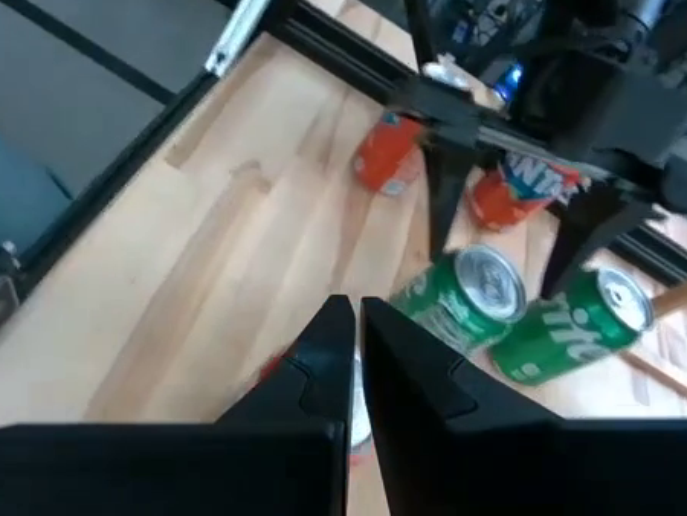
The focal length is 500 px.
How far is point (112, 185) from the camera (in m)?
0.37
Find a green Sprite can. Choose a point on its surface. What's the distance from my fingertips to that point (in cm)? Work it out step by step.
Where the fingertips would meet: at (367, 321), depth ≈ 10.9 cm
Green Sprite can: at (574, 327), depth ≈ 36.8 cm
Ahead = object depth - fingertip depth = 36.8 - 10.9 = 25.9 cm
Right of the fingertips ≈ 18.0 cm
Down from the fingertips ≈ 4.9 cm
Straight-line distance = sqrt(ahead^2 + right^2 + down^2) = sqrt(25.9^2 + 18.0^2 + 4.9^2) = 31.9 cm
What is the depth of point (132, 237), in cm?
35.7
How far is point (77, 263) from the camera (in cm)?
33.0
